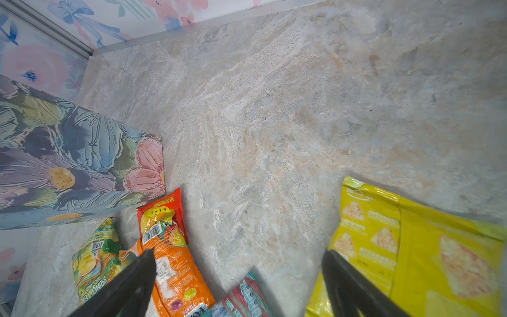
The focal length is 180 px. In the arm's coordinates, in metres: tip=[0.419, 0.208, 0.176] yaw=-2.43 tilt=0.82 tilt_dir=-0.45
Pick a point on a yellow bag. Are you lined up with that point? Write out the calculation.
Yellow bag: at (430, 261)
Spot straight below the gripper: (285, 230)
Gap right in the picture: about 0.129 m
Gap up in the picture: about -0.016 m
Picture right, in the arm's axes = (cos(yaw), sin(yaw)) = (cos(-2.43), sin(-2.43)) = (-0.757, -0.653)
Picture up, in the arm's axes = (-sin(yaw), cos(yaw)) = (0.653, -0.757)
Move = gap right * picture right + gap up * picture up = 0.129 * (-0.757, -0.653) + (-0.016) * (0.653, -0.757) = (-0.108, -0.072) m
Goal = tip + move = (0.419, 0.208) + (-0.108, -0.072) = (0.311, 0.136) m
Distance to move = sqrt((-0.108)^2 + (-0.072)^2) = 0.130 m
Lined up (within 0.02 m)? 0.130 >= 0.02, so no
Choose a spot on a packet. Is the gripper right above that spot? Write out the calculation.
Packet: at (243, 303)
Spot straight below the gripper: (285, 230)
Gap right in the picture: about -0.052 m
Gap up in the picture: about -0.078 m
Picture right, in the arm's axes = (cos(yaw), sin(yaw)) = (cos(-2.43), sin(-2.43)) = (-0.757, -0.653)
Picture up, in the arm's axes = (-sin(yaw), cos(yaw)) = (0.653, -0.757)
Move = gap right * picture right + gap up * picture up = -0.052 * (-0.757, -0.653) + (-0.078) * (0.653, -0.757) = (-0.012, 0.093) m
Goal = tip + move = (0.419, 0.208) + (-0.012, 0.093) = (0.407, 0.301) m
Distance to move = sqrt((-0.012)^2 + 0.093^2) = 0.094 m
Lined up (within 0.02 m)? 0.094 >= 0.02, so no
